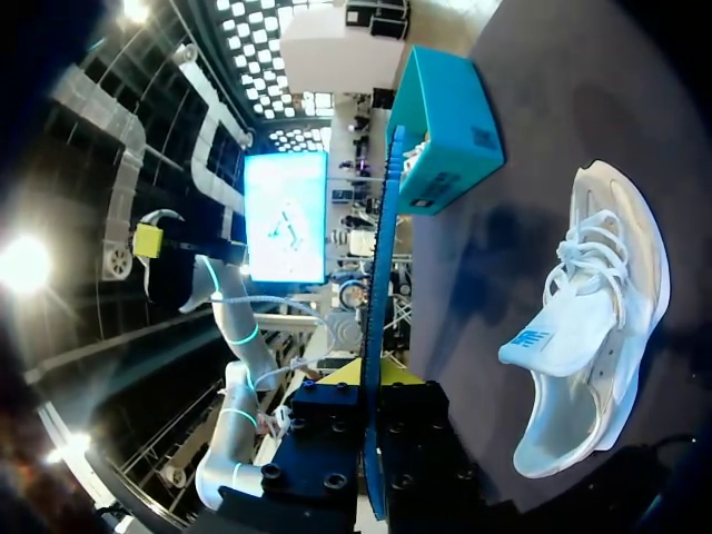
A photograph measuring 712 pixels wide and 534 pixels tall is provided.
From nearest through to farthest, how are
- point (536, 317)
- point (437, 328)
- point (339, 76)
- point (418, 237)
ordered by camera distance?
point (536, 317) → point (437, 328) → point (418, 237) → point (339, 76)

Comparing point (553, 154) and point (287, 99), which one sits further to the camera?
point (287, 99)

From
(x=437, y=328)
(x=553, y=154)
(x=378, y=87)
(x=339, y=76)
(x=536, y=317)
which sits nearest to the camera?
(x=536, y=317)

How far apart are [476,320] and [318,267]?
1.52 m

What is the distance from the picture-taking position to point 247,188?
1.48m

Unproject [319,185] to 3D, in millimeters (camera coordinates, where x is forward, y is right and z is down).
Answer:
(1547, -365, -624)

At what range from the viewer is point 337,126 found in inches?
220.62

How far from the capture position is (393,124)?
61.9 cm

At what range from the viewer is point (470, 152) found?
1.022ft

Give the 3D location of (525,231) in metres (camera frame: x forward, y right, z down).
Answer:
(0.290, 0.228, -0.062)

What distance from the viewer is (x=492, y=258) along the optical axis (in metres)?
0.38

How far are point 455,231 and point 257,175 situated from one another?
150.6 cm

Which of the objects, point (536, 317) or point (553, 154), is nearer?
point (536, 317)

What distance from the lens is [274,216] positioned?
62.97 inches

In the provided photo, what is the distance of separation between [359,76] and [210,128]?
3.99 meters

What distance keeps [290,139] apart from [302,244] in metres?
6.18

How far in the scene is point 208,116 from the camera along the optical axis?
3.90 metres

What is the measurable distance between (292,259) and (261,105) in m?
6.25

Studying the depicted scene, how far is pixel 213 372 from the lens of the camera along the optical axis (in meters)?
4.97

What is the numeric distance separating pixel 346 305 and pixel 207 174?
4996 mm

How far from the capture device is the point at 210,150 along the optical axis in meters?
4.40

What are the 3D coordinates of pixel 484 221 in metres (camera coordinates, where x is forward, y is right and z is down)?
(0.403, 0.216, -0.099)

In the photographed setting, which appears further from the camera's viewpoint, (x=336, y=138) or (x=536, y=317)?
(x=336, y=138)
